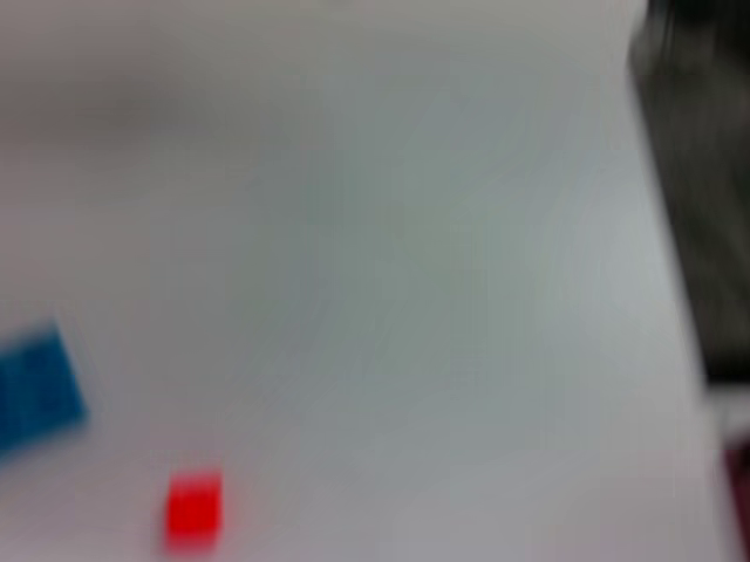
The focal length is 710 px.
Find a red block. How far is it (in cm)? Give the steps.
Pixel: (193, 507)
Edges: (166, 511), (223, 511)
Size in the image = 223 - 166 = 57 px
Actual size ≈ 1.8 cm
Depth = focal length × actual size / size in the image = 710 × 1.8 / 57 = 22.4 cm
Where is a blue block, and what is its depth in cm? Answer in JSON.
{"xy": [35, 392], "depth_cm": 24.4}
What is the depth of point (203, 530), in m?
0.234
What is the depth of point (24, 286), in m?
0.268
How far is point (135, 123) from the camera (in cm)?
31.0
